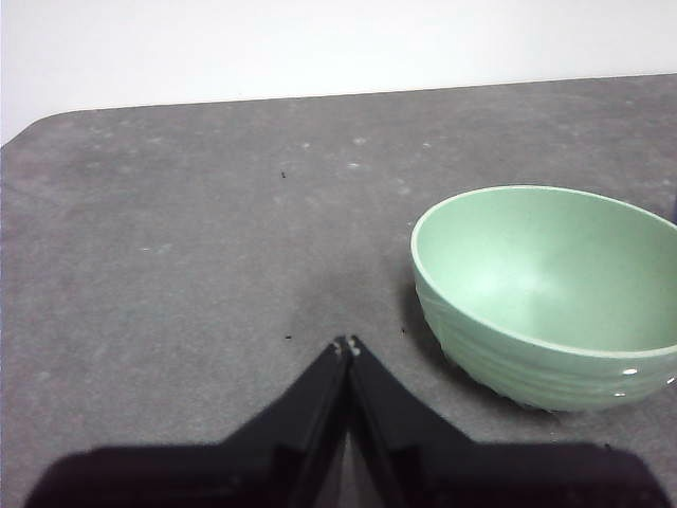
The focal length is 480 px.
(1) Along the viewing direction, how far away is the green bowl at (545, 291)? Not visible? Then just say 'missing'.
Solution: 308 mm
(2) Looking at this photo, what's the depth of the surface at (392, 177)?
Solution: 495 mm
